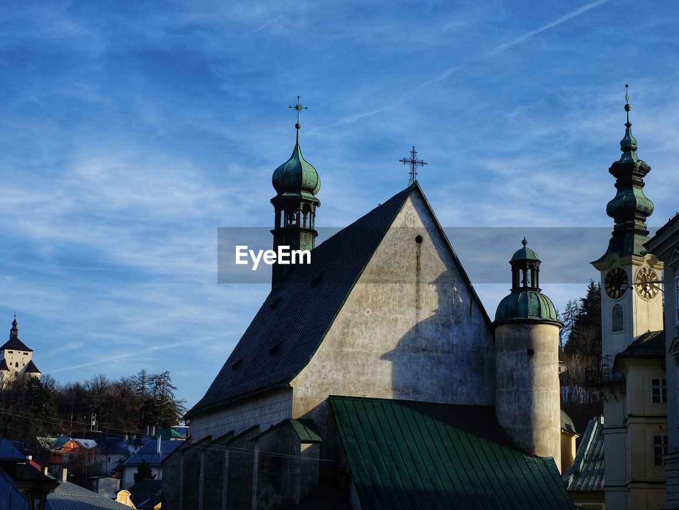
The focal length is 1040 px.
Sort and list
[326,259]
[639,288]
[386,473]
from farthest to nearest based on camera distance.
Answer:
1. [639,288]
2. [326,259]
3. [386,473]

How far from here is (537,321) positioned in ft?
108

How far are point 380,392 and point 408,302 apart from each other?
10.3 feet

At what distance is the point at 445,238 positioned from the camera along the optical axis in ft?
114

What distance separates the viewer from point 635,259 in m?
58.2

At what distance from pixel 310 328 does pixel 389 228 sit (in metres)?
4.25

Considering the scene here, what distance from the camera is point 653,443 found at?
1662 inches

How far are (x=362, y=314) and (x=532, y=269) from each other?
577 cm

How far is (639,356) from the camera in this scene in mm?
42589

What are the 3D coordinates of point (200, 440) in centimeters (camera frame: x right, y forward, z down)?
(-571, 4274, 762)

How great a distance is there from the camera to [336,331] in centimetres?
3303

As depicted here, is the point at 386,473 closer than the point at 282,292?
Yes

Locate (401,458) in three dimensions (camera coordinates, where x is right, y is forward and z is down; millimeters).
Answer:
(1823, 30514, 5979)

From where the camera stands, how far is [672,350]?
2980 cm

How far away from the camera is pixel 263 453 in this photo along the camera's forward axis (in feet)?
104

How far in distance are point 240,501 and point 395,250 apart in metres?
9.91

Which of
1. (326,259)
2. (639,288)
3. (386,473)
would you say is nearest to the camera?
(386,473)

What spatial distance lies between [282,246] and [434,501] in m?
18.3

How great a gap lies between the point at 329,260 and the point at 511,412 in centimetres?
937

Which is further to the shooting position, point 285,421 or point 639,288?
point 639,288

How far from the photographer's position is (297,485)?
30.4 metres

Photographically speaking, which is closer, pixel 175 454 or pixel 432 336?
pixel 432 336

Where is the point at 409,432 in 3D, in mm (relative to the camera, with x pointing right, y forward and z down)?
(2133, 31735, 5415)
